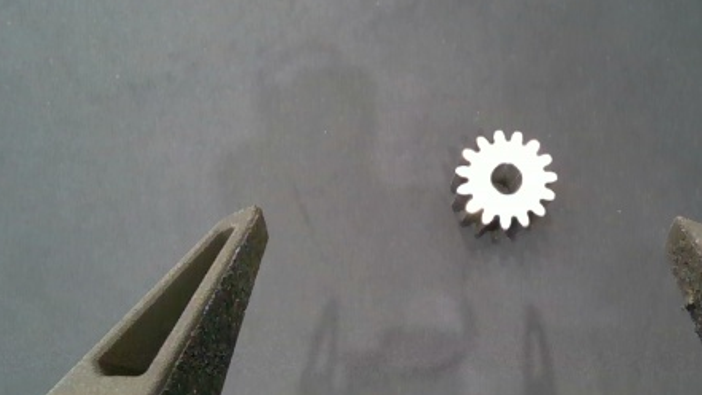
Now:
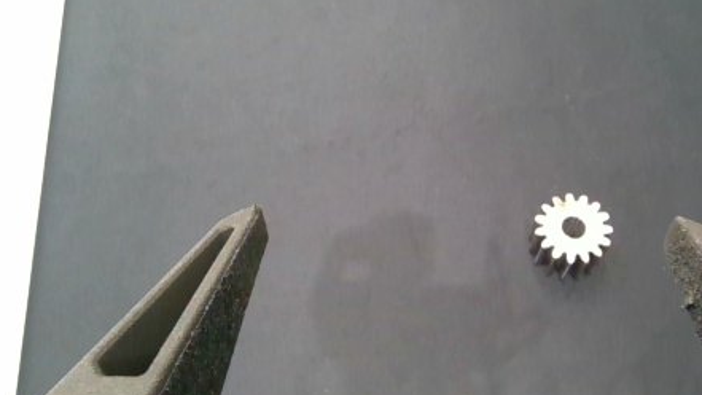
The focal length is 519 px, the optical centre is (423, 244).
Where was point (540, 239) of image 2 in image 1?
[465, 198]
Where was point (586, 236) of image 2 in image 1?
[523, 190]
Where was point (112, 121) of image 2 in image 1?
out of view
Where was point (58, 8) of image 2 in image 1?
out of view
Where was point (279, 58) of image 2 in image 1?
out of view
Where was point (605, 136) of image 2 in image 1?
[541, 33]
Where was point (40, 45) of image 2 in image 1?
out of view
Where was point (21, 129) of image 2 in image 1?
out of view
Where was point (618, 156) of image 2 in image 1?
[558, 62]
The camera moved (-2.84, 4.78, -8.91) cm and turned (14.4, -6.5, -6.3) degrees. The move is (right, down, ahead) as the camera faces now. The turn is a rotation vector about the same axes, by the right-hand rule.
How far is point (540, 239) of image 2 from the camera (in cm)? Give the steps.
Same point in image 1: (465, 198)
Lens distortion: small
Corrected for the turn = (465, 198) rotated by (-14.4, 6.5, 6.3) degrees = (524, 338)
Disparity in y = 338 − 239 = 99 px
Pixels from centre = 338 − 244 = 94 px
Depth = (focal length × move down − pixels from centre × move ahead) / disparity = (519 × 4.78 − 94 × (-8.91)) / 99 = (2480.82 − (-837.54)) / 99 = 3318.36 / 99 = 33.5 cm
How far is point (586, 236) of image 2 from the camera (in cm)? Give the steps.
Same point in image 1: (523, 190)
Lens distortion: small
Corrected for the turn = (523, 190) rotated by (-14.4, 6.5, 6.3) degrees = (585, 337)
Disparity in y = 337 − 236 = 101 px
Pixels from centre = 337 − 244 = 93 px
Depth = (focal length × move down − pixels from centre × move ahead) / disparity = (519 × 4.78 − 93 × (-8.91)) / 101 = (2480.82 − (-828.63)) / 101 = 3309.45 / 101 = 32.8 cm
